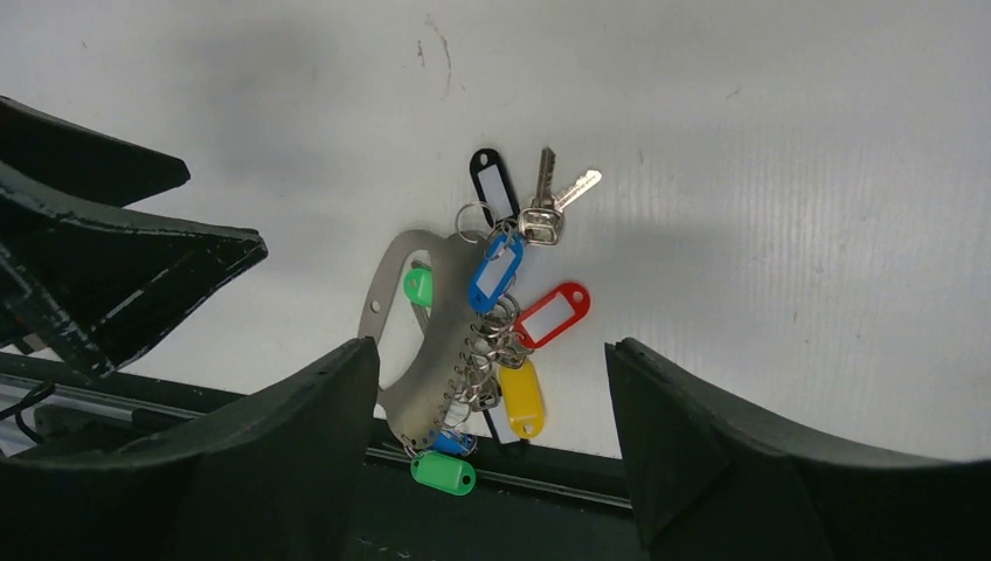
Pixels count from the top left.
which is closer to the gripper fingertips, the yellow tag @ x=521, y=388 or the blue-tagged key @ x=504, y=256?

the blue-tagged key

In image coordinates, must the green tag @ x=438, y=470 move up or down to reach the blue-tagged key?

up

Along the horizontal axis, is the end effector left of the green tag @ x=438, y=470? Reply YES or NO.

NO

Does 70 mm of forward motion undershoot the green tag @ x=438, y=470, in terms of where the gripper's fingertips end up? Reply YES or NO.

NO

